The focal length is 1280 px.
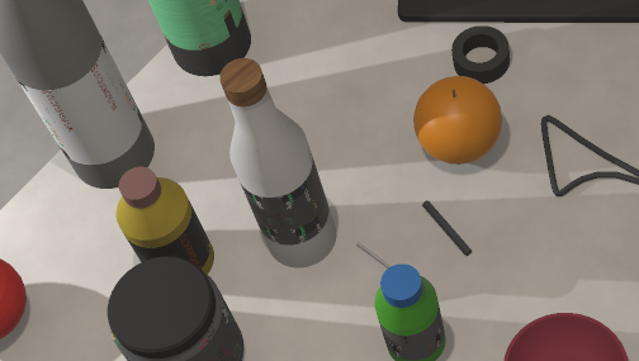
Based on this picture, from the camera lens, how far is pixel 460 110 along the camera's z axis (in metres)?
1.052

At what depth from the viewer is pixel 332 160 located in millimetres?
1130

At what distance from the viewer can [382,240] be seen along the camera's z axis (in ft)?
3.539

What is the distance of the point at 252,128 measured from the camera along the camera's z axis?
0.930 metres

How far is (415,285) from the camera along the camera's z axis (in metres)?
0.934

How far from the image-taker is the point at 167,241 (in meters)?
1.022

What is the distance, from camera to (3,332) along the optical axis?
3.482 feet

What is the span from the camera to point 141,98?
120.4 cm

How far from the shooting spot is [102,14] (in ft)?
7.471
